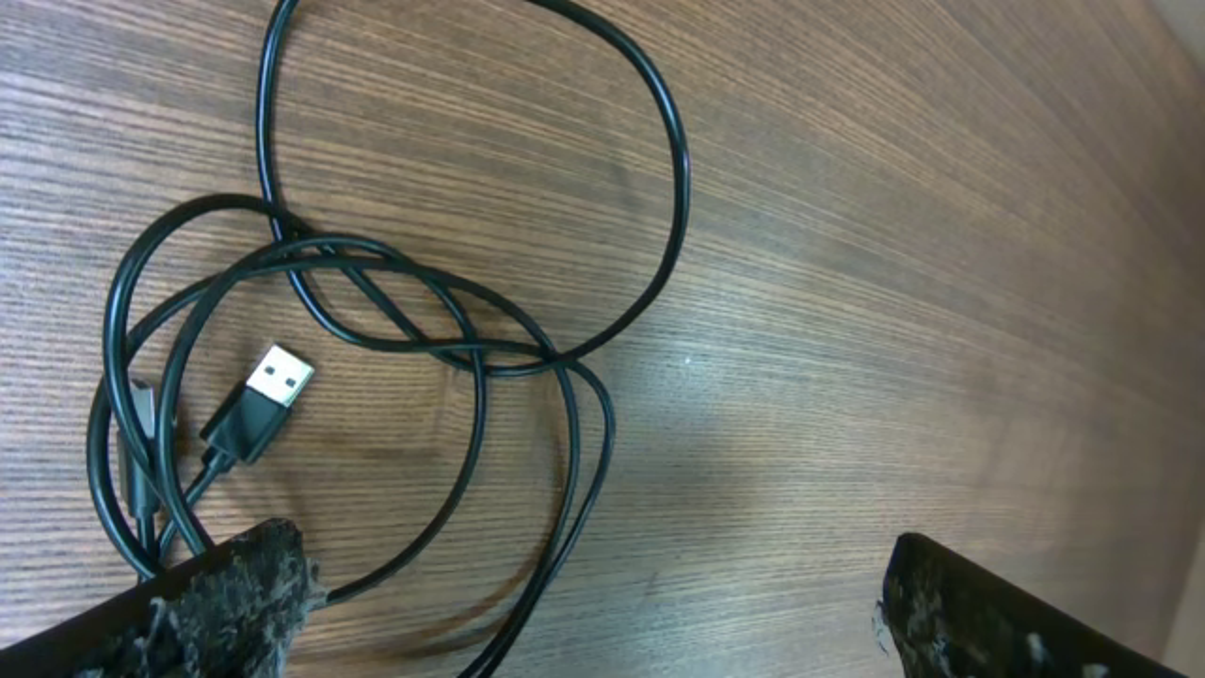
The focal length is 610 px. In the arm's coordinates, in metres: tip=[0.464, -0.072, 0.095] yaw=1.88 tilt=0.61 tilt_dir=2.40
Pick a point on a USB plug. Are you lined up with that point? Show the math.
USB plug: at (249, 420)
Going straight down, the gripper lands at: (416, 400)
Error right in the image ≈ -0.045 m
Error up in the image ≈ 0.002 m
Image right, in the arm's axes = (cos(yaw), sin(yaw)) = (cos(1.88), sin(1.88)) = (-0.304, 0.953)
Image up, in the arm's axes = (-sin(yaw), cos(yaw)) = (-0.953, -0.304)
Move = error right × image right + error up × image up = -0.045 × (-0.304, 0.953) + 0.002 × (-0.953, -0.304) = (0.012, -0.043) m
Goal = tip + move = (0.464, -0.072) + (0.012, -0.043) = (0.476, -0.115) m
Length of the move = √(0.012² + (-0.043)²) = 0.045 m
Lined up (within 0.02 m)? 0.045 ≥ 0.02, so no
